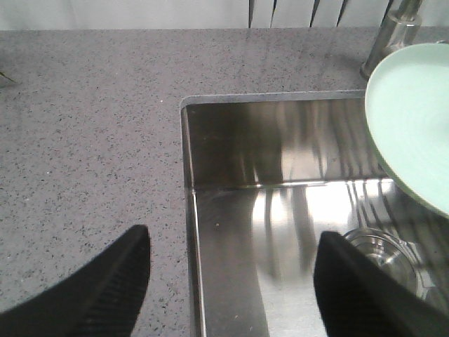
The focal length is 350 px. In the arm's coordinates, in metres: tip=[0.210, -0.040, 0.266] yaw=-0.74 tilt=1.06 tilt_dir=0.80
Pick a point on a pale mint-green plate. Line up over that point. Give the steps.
Pale mint-green plate: pixel (407, 89)
Where the gripper would land: below the picture
Gap right in the picture ≈ 0.209 m
Gap up in the picture ≈ 0.223 m
Picture right, in the arm's axes = (cos(yaw), sin(yaw)) = (cos(-0.74), sin(-0.74)) = (0.738, -0.674)
Picture up, in the arm's axes = (-sin(yaw), cos(yaw)) = (0.674, 0.738)
Move = gap right · picture right + gap up · picture up = 0.209 · (0.738, -0.674) + 0.223 · (0.674, 0.738) = (0.305, 0.024) m
Target = tip + move = (0.210, -0.040) + (0.305, 0.024) = (0.515, -0.016) m
Distance to move = √(0.305² + 0.024²) = 0.306 m
Lined up to begin with (within 0.02 m)? 0.306 ≥ 0.02, so no
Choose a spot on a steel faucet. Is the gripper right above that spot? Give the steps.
Steel faucet: pixel (401, 24)
Where the gripper would land: below the picture
Gap right in the picture ≈ 0.241 m
Gap up in the picture ≈ 0.340 m
Picture right, in the arm's axes = (cos(yaw), sin(yaw)) = (cos(-0.74), sin(-0.74)) = (0.738, -0.674)
Picture up, in the arm's axes = (-sin(yaw), cos(yaw)) = (0.674, 0.738)
Move = gap right · picture right + gap up · picture up = 0.241 · (0.738, -0.674) + 0.340 · (0.674, 0.738) = (0.407, 0.088) m
Target = tip + move = (0.210, -0.040) + (0.407, 0.088) = (0.617, 0.048) m
Distance to move = √(0.407² + 0.088²) = 0.416 m
Lined up (within 0.02 m)? 0.416 ≥ 0.02, so no
